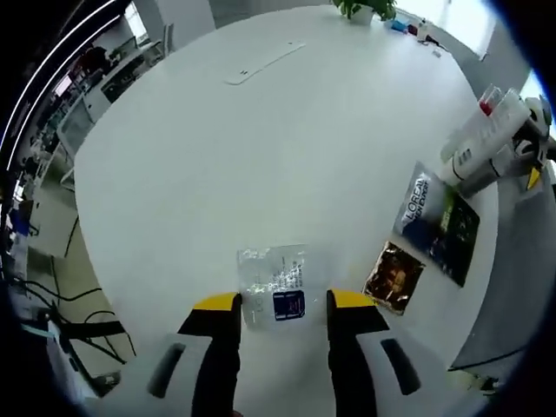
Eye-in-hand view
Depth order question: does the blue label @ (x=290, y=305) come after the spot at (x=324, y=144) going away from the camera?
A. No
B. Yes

A

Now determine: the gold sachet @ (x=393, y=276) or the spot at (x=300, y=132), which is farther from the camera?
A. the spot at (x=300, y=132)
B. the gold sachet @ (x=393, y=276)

A

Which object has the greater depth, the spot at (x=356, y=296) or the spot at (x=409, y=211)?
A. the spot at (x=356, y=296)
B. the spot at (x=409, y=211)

B

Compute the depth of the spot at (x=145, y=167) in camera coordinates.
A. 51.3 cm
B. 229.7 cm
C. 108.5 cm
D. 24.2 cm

D

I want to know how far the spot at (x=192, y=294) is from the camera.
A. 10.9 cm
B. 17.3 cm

B

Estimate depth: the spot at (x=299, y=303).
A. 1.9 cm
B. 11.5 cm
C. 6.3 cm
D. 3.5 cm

B

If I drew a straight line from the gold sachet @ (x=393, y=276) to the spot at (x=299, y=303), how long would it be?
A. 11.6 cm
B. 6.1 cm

A

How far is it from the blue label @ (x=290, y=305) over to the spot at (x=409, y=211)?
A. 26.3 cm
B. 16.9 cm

B

